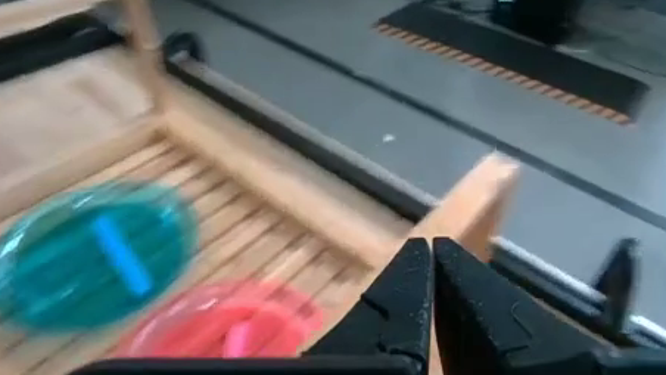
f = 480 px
farther object (pixel 405,0 | pixel 81,353) = Pixel 405,0
camera range to pixel 280,195 = 0.47 m
pixel 646,200 → pixel 575,40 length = 1.38 m
pixel 373,34 camera distance = 2.71 m
